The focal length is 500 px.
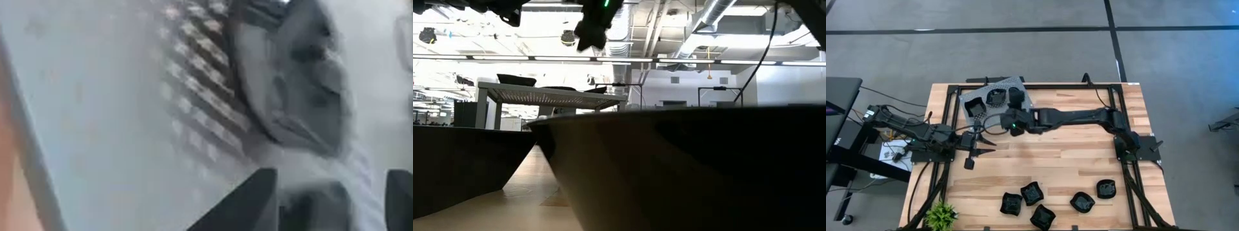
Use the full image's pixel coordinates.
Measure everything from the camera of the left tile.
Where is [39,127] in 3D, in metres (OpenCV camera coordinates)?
(-0.052, 0.004, 0.172)

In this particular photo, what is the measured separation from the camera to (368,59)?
2244mm

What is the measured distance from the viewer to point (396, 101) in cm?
238.4

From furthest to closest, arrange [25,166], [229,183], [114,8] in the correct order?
[229,183], [114,8], [25,166]

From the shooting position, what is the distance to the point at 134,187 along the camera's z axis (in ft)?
0.633

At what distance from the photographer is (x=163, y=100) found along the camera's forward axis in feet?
0.682

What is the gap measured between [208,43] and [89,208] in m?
0.091

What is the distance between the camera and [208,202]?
216 millimetres

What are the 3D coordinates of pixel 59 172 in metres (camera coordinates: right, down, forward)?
(-0.047, 0.019, 0.175)

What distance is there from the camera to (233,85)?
237 mm

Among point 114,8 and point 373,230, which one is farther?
point 373,230

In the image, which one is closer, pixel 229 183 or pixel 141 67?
pixel 141 67

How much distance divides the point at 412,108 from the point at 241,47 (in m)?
2.503

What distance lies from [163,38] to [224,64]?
0.114 ft

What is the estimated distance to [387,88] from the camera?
7.670 feet

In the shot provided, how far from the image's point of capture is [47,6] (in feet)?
0.592

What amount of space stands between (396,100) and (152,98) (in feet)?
7.825
